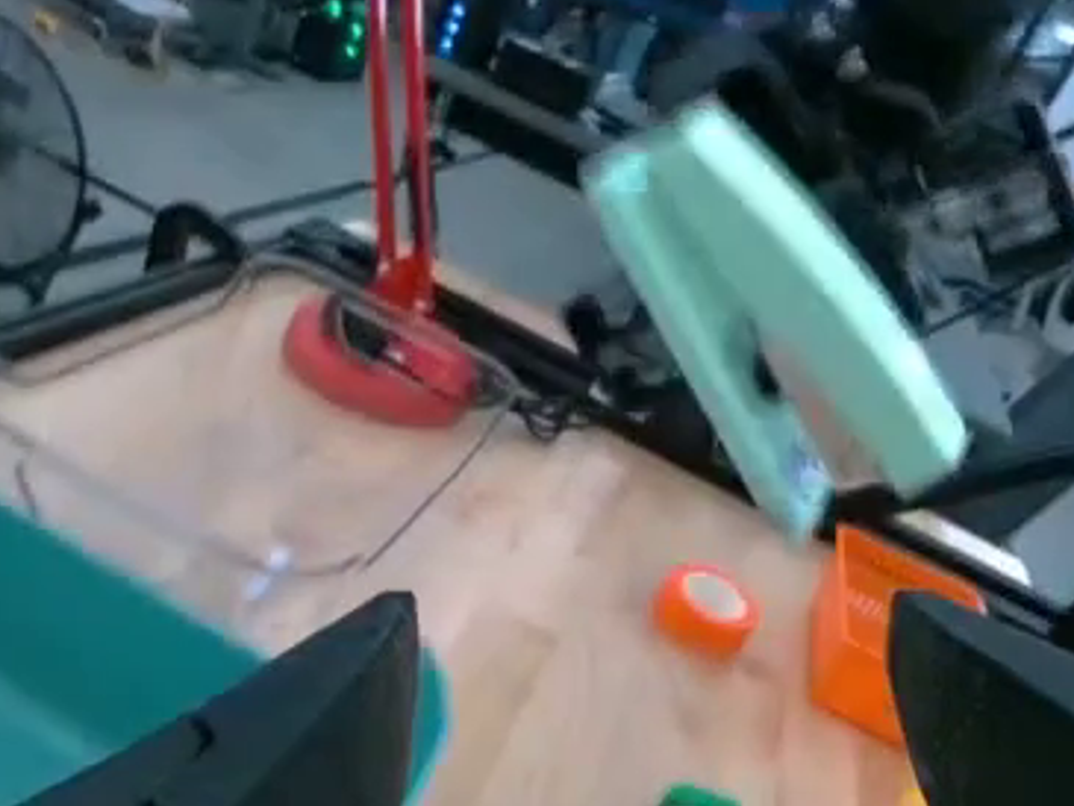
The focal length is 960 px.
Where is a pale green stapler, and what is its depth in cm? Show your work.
Location: (751, 283)
Opposite edges: (681, 366), (860, 265)
Span in the image = sqrt((860 - 681)**2 + (366 - 265)**2) = 206 px
True span ~ 5.2 cm
Depth = focal length * true span / span in the image = 960 * 5.2 / 206 = 24.2 cm
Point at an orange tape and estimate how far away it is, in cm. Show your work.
Location: (707, 613)
Opposite edges: (660, 587), (749, 632)
Span in the image = sqrt((749 - 660)**2 + (632 - 587)**2) = 100 px
True span ~ 5.9 cm
Depth = focal length * true span / span in the image = 960 * 5.9 / 100 = 56.6 cm
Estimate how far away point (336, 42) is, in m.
4.644
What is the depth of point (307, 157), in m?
3.704
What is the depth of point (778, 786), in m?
0.500
